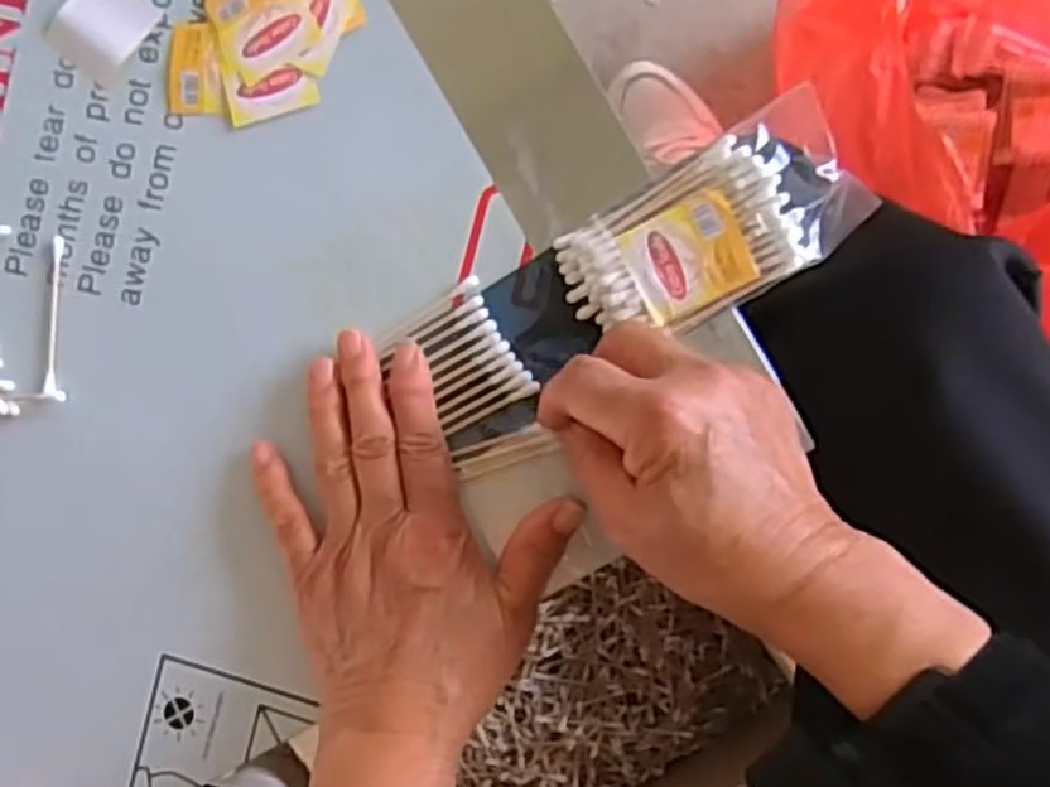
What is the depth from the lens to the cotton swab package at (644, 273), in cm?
37.5
